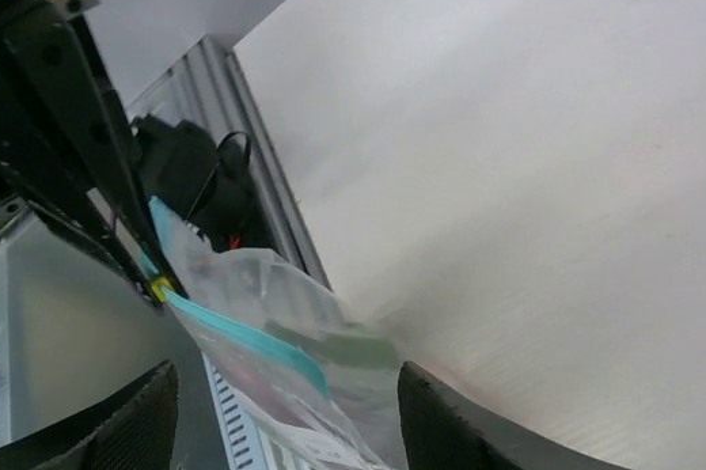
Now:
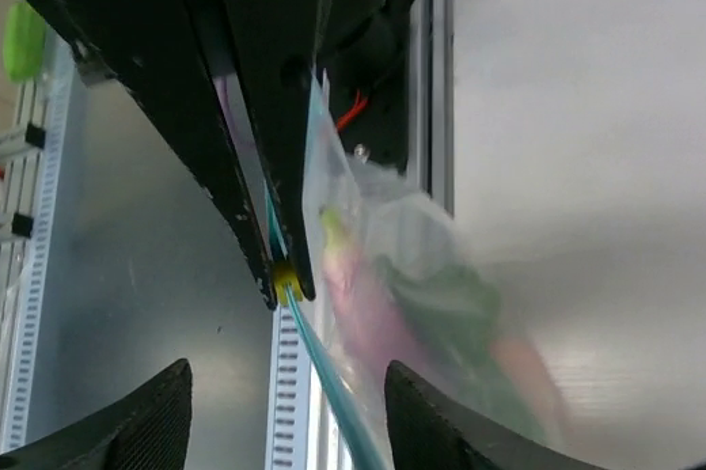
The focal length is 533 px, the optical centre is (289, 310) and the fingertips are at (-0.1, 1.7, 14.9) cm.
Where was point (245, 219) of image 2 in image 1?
[108, 237]
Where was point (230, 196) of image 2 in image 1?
[92, 223]
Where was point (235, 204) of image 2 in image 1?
[98, 228]
